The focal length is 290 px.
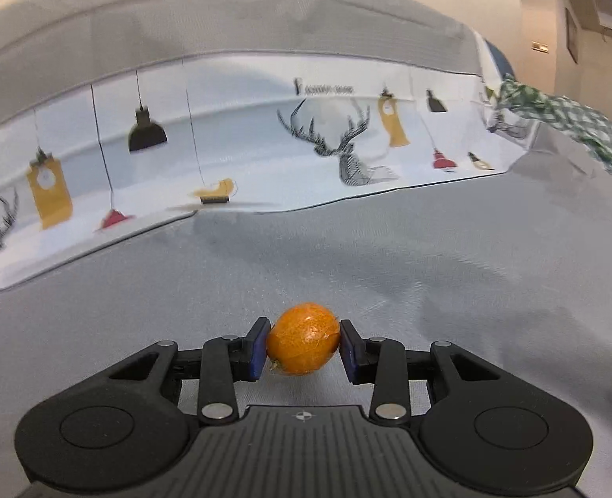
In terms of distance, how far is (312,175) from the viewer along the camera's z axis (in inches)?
16.78

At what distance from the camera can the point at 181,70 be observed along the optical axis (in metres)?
0.331

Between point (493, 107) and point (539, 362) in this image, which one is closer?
point (539, 362)

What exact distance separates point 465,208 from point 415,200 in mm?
79

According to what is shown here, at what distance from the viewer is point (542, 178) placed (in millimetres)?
516

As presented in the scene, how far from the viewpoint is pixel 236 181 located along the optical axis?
352 millimetres

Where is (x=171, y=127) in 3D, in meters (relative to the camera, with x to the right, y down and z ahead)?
(-0.186, -0.169, 0.354)

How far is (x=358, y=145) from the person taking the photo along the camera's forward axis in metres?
0.486

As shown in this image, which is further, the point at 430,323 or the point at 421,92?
the point at 421,92

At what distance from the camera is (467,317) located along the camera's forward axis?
19.4 centimetres

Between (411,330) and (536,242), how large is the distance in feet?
0.890

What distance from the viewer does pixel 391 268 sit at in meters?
0.245

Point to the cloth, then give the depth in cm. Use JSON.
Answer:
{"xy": [244, 157], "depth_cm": 41.6}

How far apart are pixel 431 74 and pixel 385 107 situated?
206 mm

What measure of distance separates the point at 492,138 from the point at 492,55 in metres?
0.389

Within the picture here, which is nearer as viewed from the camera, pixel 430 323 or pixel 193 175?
pixel 430 323

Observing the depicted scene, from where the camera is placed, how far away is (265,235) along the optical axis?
0.292 metres

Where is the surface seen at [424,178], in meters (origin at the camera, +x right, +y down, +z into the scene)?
(0.210, -0.126, 0.487)
